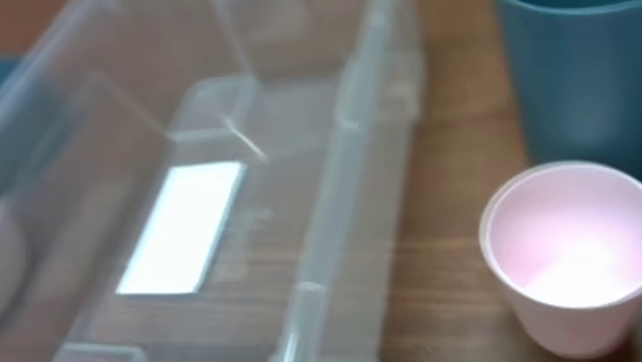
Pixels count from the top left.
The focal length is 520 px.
[request] Straight-line distance, the spot at (538, 88) to the spot at (473, 329)? Use meters. A rough figure will do.
[reply] 0.14 m
[request] What distance is the spot at (133, 45) from the camera at? Use meters. A rough figure will do.
[reply] 0.48 m
[request] Find the depth of the spot at (473, 329). Use meters. A rough figure will do.
[reply] 0.29 m
[request] What is the distance between the camera and the spot at (277, 136)? Use meters. A rough figure will do.
[reply] 0.46 m
[request] From where this photo was taken, how far away is the spot at (538, 88)? Use meters. A rough figure will do.
[reply] 0.22 m
[request] So how far away from us is the spot at (481, 103) in this picture? Use meters. A rough figure will do.
[reply] 0.40 m
[request] Give me the range from the camera to the spot at (393, 210). Use meters. A rough figure will do.
[reply] 0.36 m
